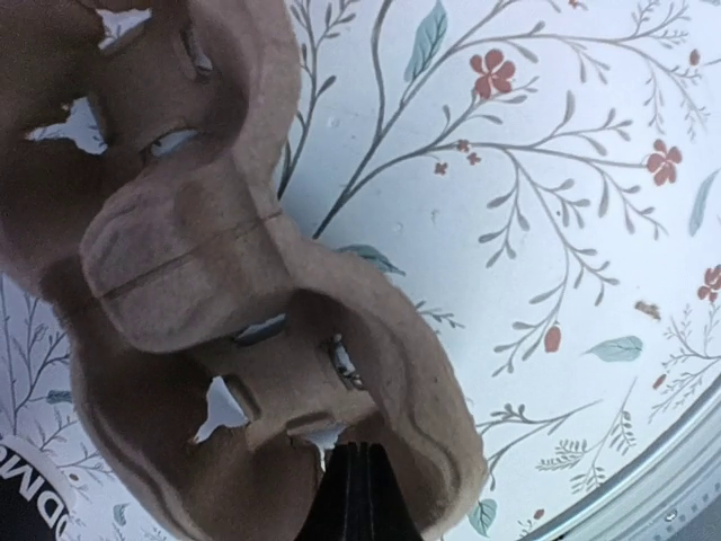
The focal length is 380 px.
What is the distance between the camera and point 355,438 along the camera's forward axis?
12.3cm

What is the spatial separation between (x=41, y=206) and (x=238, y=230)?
0.211 feet

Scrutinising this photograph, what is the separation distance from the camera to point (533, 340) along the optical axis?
0.123m

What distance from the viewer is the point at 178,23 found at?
9.5 cm

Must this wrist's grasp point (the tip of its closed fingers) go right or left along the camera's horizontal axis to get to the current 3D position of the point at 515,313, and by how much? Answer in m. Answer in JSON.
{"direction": "right", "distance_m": 0.052}

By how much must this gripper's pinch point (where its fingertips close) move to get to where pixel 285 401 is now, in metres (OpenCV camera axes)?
(-0.026, -0.003, 0.037)

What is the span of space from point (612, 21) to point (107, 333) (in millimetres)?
185

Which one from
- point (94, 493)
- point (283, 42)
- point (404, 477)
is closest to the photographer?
point (283, 42)

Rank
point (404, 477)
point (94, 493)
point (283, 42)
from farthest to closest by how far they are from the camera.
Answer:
point (94, 493)
point (404, 477)
point (283, 42)

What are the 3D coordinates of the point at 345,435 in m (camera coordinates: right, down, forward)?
(-0.004, 0.061, 0.128)

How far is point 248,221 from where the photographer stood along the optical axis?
75 mm

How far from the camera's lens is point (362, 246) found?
0.115 m

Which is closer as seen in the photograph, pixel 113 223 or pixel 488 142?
pixel 113 223

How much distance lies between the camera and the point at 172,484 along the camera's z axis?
0.095 metres

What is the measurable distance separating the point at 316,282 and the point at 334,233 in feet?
0.141

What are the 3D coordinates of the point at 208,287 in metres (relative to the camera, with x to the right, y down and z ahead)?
(-0.030, 0.005, 0.075)

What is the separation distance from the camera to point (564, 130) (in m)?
0.104

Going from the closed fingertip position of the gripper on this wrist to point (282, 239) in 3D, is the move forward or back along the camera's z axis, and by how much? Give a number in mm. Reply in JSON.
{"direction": "back", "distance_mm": 21}

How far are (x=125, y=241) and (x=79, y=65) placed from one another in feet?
0.269

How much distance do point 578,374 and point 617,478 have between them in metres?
0.085

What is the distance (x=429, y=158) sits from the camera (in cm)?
10.8

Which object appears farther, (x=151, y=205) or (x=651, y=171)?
(x=651, y=171)

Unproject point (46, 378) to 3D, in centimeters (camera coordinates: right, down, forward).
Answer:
(-14.6, 5.3, 13.4)

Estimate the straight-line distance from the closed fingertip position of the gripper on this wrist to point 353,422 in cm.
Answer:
3.8

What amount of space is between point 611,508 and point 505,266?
170 millimetres

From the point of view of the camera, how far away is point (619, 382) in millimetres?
129

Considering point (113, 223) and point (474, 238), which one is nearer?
point (113, 223)
